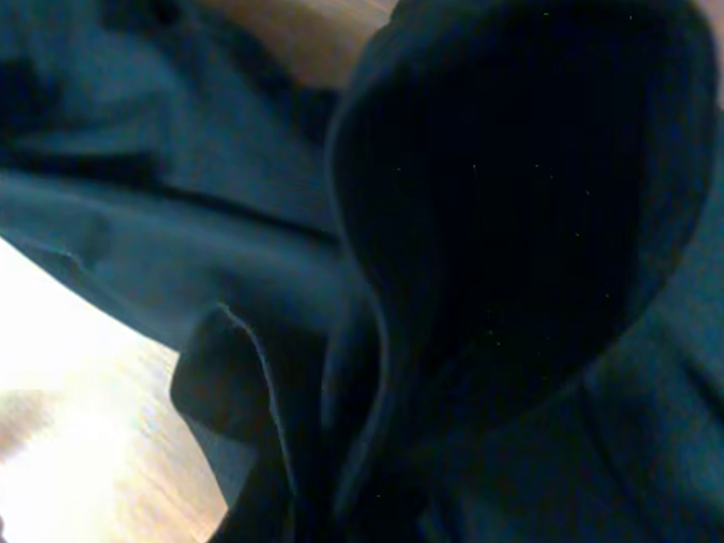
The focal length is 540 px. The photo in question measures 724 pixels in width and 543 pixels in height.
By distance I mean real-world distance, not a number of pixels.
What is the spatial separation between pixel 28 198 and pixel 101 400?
0.420ft

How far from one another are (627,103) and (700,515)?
0.473 ft

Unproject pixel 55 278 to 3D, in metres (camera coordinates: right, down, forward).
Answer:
(-0.157, 0.003, 0.260)

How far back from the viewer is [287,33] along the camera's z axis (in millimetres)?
210

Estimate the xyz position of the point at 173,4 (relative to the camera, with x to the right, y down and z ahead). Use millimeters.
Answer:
(-76, -108, 207)

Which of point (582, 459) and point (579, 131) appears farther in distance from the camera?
point (582, 459)

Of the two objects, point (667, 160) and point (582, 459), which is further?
point (582, 459)

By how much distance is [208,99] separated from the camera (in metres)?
0.204

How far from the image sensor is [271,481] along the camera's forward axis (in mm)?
71

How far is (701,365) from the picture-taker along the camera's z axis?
18.9cm

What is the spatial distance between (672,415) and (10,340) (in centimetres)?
33.3

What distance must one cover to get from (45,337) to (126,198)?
0.434ft

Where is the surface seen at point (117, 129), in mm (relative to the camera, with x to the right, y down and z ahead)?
(-102, -59, 214)

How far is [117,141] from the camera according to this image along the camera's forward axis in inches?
8.43

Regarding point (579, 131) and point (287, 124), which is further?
point (287, 124)

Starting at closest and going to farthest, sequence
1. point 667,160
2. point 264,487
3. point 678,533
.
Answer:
point 264,487 → point 667,160 → point 678,533

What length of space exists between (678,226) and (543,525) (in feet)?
0.392

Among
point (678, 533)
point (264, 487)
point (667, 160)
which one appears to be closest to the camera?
point (264, 487)

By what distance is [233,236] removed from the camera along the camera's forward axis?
211mm

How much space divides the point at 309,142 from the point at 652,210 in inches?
4.73

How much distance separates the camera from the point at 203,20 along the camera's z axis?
204 millimetres

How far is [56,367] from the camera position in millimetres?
293

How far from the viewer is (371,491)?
0.228 ft
